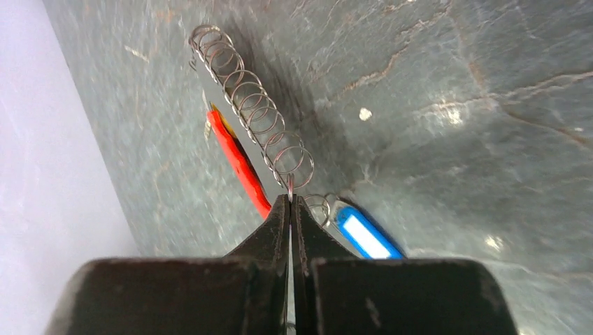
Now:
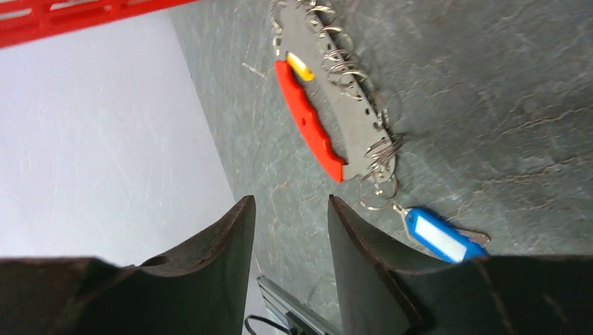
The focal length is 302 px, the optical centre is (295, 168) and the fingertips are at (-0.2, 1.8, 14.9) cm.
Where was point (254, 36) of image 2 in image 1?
[135, 20]
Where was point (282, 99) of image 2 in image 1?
[162, 79]
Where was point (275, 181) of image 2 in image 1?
[158, 164]
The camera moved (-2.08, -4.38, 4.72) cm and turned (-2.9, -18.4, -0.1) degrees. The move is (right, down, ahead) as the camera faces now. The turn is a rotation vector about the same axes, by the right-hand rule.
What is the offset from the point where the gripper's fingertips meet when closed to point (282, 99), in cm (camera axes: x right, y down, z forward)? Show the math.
In image 1: (162, 79)
Lens distortion: small
With the camera's turn undone = (162, 79) rotated by (2.9, 18.4, 0.1) degrees = (266, 70)
Disparity in y = 70 - 99 = -29 px
Pixels from centre = 70 - 168 = -98 px
Depth = (focal length · move down - pixels from centre · move ahead) / disparity = (302 · (-4.38) - (-98) · 4.72) / (-29) = (-1322.76 - (-462.56)) / (-29) = -860.2 / (-29) = 29.7 cm
Right of the camera = (x - centre x) · depth / focal length = (282 - 295) · 29.7 / 302 = -1.3 cm
Down from the camera = (y - centre y) · depth / focal length = (99 - 168) · 29.7 / 302 = -6.8 cm
Offset = (right, down, depth) - fingertips = (-1.3, -6.8, 29.7) - (-0.2, 1.8, 14.9) = (-1.1, -8.6, 14.8) cm
If I closed now, would that point be between the fingertips? no
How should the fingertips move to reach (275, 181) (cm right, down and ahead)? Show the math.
In image 1: (158, 164)
Lens distortion: small
With the camera's turn undone = (158, 164) rotated by (2.9, 18.4, 0.1) degrees = (263, 149)
Disparity in y = 149 - 181 = -32 px
Pixels from centre = 149 - 168 = -19 px
Depth = (focal length · move down - pixels from centre · move ahead) / disparity = (302 · (-4.38) - (-19) · 4.72) / (-32) = (-1322.76 - (-89.68)) / (-32) = -1233.08 / (-32) = 38.5 cm
Right of the camera = (x - centre x) · depth / focal length = (275 - 295) · 38.5 / 302 = -2.5 cm
Down from the camera = (y - centre y) · depth / focal length = (181 - 168) · 38.5 / 302 = 1.7 cm
Offset = (right, down, depth) - fingertips = (-2.5, 1.7, 38.5) - (-0.2, 1.8, 14.9) = (-2.3, -0.1, 23.6) cm
If I closed now, would that point be between the fingertips? no
